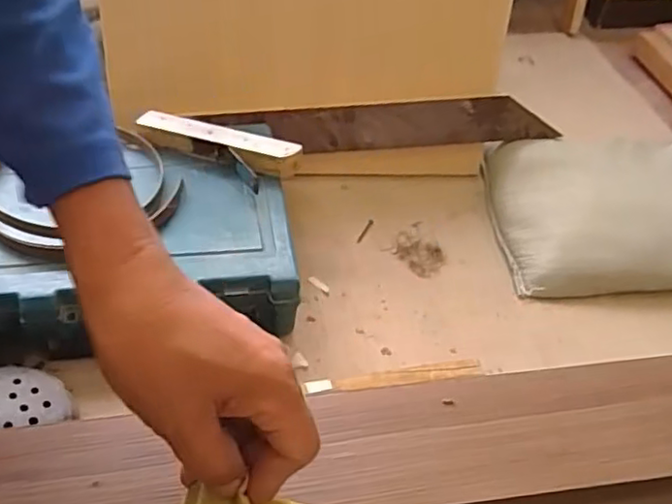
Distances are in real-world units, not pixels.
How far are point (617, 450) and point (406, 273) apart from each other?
0.453 m

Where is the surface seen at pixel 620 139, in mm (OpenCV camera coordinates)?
(438, -171, 1027)

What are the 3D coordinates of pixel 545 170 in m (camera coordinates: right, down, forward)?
(0.289, -0.111, 0.907)

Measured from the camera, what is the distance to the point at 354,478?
37.1 cm

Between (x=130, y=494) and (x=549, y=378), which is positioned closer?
(x=130, y=494)

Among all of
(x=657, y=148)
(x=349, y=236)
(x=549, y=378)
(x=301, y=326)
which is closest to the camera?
(x=549, y=378)

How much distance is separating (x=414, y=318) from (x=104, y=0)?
1.888 ft

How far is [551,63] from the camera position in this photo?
4.136ft

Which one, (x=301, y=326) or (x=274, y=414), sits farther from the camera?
(x=301, y=326)

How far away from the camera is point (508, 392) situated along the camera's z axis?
425 millimetres

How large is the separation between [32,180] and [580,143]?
860 mm

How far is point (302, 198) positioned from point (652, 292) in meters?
0.495

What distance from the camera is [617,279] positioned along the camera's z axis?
832 mm

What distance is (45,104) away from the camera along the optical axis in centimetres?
26.7

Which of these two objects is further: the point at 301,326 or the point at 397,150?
the point at 397,150

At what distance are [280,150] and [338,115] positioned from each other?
16.0 cm

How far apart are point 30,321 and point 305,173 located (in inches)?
18.27

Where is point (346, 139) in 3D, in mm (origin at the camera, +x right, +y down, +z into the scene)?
(13, -160, 918)

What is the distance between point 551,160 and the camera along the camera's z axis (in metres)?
0.923

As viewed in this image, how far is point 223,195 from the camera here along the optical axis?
750mm

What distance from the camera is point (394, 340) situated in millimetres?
759

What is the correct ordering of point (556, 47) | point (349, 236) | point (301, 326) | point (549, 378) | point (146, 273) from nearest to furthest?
point (146, 273) → point (549, 378) → point (301, 326) → point (349, 236) → point (556, 47)

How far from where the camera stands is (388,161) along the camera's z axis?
950 mm
